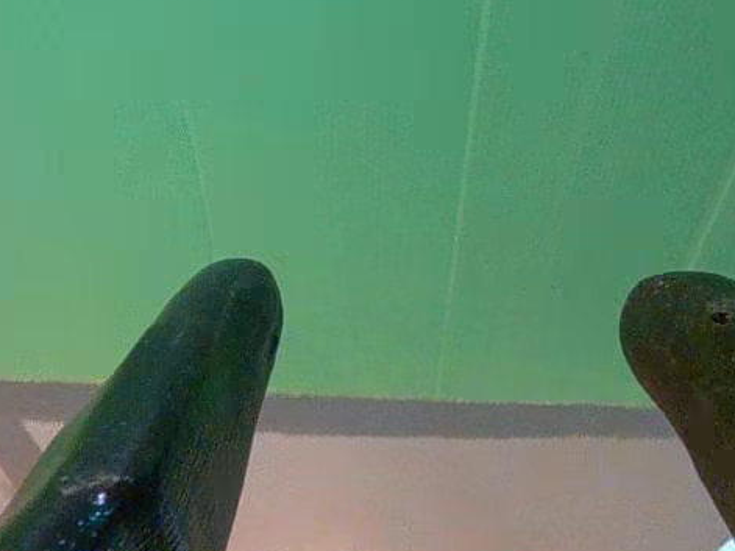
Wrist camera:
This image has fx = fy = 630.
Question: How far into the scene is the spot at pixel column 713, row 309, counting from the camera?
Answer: 78 millimetres.

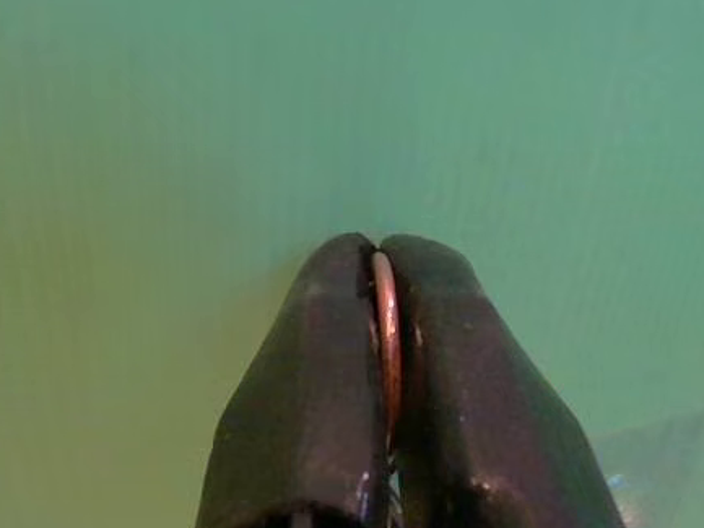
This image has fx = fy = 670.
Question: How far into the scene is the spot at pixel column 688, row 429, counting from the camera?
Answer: 205 millimetres.

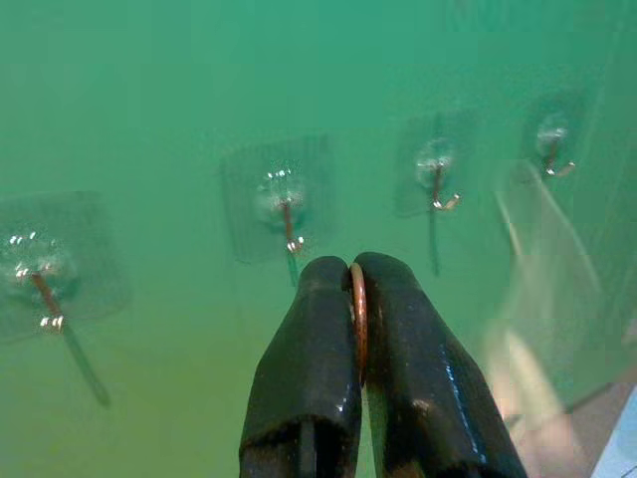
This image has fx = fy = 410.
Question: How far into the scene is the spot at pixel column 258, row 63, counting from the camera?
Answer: 164 millimetres.

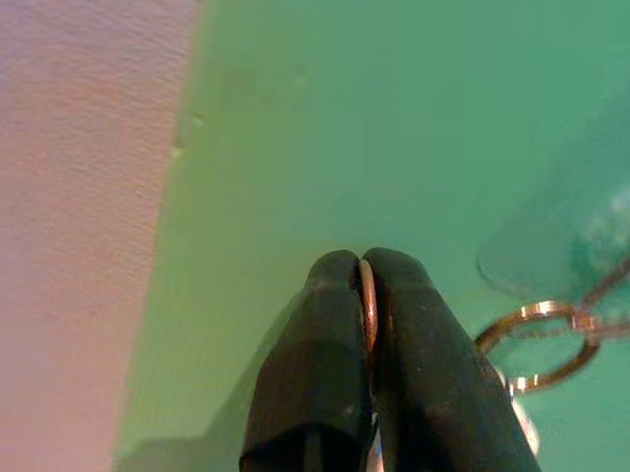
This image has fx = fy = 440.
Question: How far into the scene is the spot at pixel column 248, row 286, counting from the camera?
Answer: 109 millimetres.

